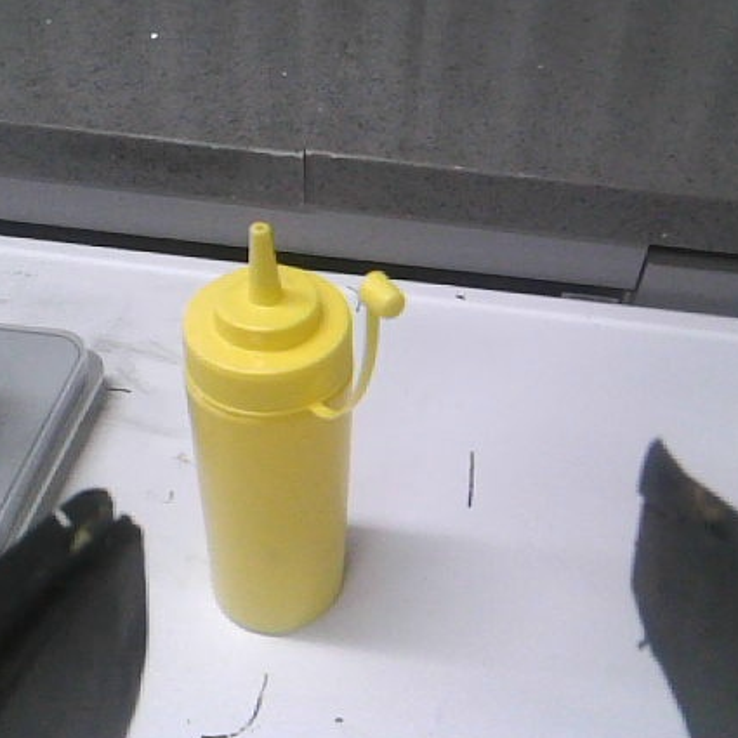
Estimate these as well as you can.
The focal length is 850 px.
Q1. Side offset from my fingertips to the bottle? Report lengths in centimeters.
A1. 3.6 left

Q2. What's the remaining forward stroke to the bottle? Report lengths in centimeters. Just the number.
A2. 16.4

